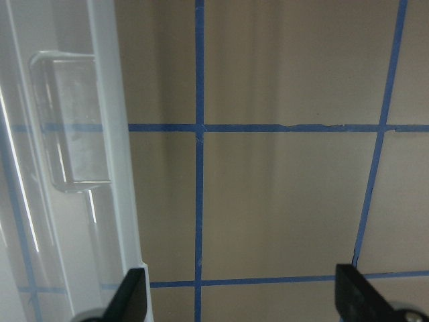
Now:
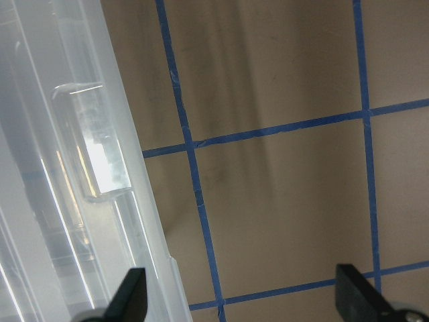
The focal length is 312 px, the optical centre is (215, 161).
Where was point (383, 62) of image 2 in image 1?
[221, 77]
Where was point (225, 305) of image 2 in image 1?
[41, 291]
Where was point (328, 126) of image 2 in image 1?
[158, 134]
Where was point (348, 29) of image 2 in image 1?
[187, 34]
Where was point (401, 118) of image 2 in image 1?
[235, 139]
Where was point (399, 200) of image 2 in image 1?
[226, 219]
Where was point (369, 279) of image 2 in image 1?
[190, 287]
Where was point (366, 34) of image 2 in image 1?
[206, 43]
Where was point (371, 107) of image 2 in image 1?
[204, 122]
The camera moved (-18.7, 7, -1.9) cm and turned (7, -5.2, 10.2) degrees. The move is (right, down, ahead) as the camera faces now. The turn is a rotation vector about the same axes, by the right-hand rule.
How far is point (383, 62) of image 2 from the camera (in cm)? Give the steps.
Same point in image 1: (221, 77)
Lens distortion: small
Without the rotation = (221, 77) rotated by (-7, 5.2, -10.2) degrees = (237, 114)
Parallax in x = 237 − 383 = -146 px
Pixels from centre = 237 − 215 = 22 px
Depth = (focal length × move right − pixels from centre × move ahead) ÷ parallax = (312 × (-18.7) − 22 × (-1.9)) ÷ (-146) = (-5834.4 − (-41.8)) ÷ (-146) = -5792.6 ÷ (-146) = 39.7 cm
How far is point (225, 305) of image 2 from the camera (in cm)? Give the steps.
Same point in image 1: (41, 291)
Lens distortion: small
Without the rotation = (41, 291) rotated by (-7, 5.2, -10.2) degrees = (96, 359)
Parallax in x = 96 − 225 = -129 px
Pixels from centre = 96 − 215 = -119 px
Depth = (focal length × move right − pixels from centre × move ahead) ÷ parallax = (312 × (-18.7) − (-119) × (-1.9)) ÷ (-129) = (-5834.4 − 226.1) ÷ (-129) = -6060.5 ÷ (-129) = 47.0 cm
